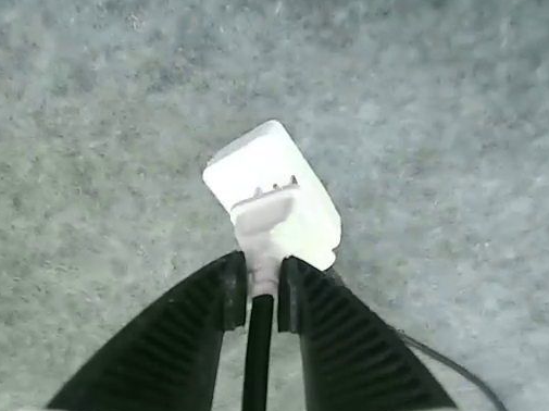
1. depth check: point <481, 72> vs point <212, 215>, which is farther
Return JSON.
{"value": "point <212, 215>"}
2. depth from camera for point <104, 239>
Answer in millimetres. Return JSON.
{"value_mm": 208}
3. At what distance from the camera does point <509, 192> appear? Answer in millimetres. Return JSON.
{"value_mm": 175}
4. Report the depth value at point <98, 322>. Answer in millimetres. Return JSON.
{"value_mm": 231}
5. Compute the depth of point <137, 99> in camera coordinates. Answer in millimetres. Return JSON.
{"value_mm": 178}
